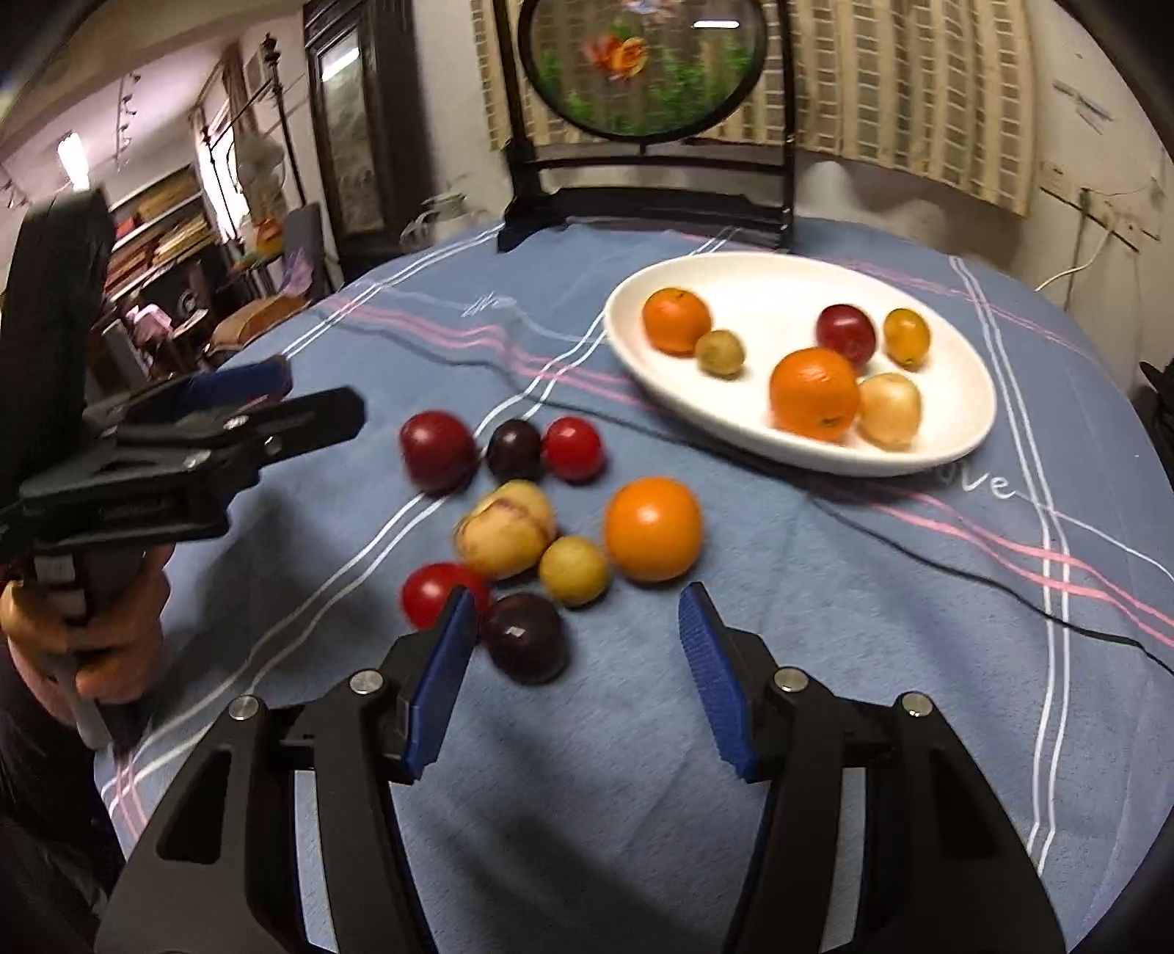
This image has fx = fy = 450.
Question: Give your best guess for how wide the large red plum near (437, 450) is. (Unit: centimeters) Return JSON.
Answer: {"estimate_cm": 3.6}

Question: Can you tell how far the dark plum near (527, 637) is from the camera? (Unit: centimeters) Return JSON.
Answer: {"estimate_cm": 13.6}

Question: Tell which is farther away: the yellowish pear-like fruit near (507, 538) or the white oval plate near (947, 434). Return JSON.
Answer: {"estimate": "white oval plate"}

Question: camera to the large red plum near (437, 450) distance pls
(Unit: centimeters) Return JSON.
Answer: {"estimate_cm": 20.0}

